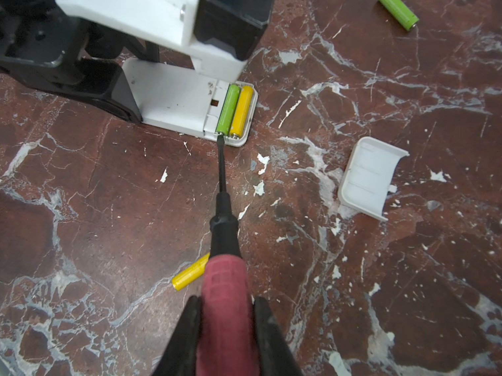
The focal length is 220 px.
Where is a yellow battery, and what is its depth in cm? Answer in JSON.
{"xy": [244, 102], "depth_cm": 19.1}
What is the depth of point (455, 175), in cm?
17.9
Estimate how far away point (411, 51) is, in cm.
20.7
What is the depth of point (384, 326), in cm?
16.0
